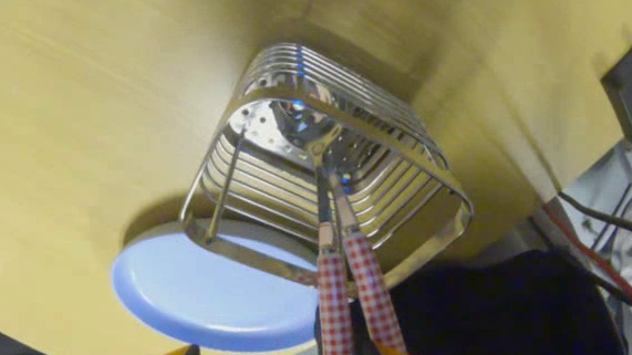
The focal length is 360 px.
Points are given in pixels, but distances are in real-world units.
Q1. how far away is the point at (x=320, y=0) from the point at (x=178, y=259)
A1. 0.255 metres.

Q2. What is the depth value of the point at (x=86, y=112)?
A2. 0.211 metres.

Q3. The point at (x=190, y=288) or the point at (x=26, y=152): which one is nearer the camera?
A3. The point at (x=26, y=152).

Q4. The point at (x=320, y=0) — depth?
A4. 0.174 metres.

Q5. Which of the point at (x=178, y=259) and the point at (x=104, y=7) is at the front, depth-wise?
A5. The point at (x=104, y=7).

